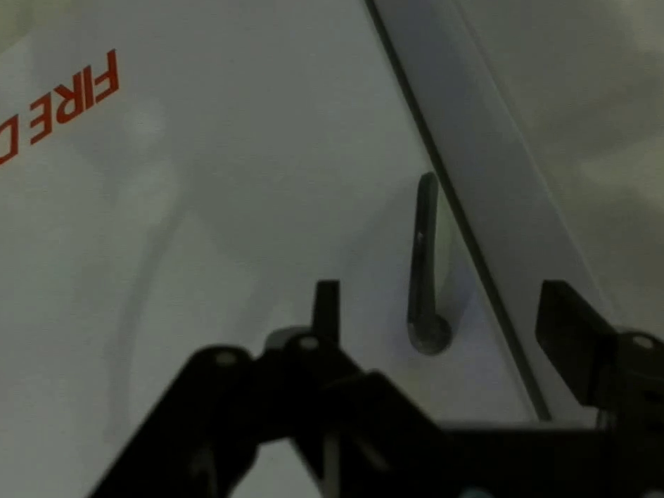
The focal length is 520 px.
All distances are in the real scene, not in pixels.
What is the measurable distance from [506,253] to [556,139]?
0.255 feet

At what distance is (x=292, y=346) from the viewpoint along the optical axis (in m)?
0.121

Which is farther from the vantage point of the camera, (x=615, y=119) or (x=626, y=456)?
(x=615, y=119)

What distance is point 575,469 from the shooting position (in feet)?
0.277

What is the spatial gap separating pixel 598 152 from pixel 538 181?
37mm

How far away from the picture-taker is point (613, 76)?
12.25 inches

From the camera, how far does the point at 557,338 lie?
0.149 meters

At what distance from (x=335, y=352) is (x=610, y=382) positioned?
0.059 m

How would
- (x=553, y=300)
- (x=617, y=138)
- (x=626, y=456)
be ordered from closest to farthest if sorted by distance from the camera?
(x=626, y=456), (x=553, y=300), (x=617, y=138)

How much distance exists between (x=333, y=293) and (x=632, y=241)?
0.218 meters

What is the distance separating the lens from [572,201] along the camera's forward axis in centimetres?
30.4

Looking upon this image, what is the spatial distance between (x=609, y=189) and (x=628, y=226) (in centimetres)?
2.4

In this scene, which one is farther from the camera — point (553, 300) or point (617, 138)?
point (617, 138)

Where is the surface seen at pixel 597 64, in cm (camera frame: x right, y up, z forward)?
(16.4, 11.4, 31.7)

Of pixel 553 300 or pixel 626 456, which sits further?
pixel 553 300

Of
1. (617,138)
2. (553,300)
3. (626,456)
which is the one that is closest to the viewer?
(626,456)

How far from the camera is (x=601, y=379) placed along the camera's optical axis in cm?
12.7

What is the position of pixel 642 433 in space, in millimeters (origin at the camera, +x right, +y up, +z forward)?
(51, -30, 83)

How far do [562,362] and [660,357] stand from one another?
0.033 m

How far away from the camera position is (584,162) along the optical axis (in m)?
0.306

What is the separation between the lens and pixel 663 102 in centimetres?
29.7

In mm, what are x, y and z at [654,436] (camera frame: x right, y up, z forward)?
(52, -30, 82)

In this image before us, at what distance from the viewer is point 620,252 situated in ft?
0.945
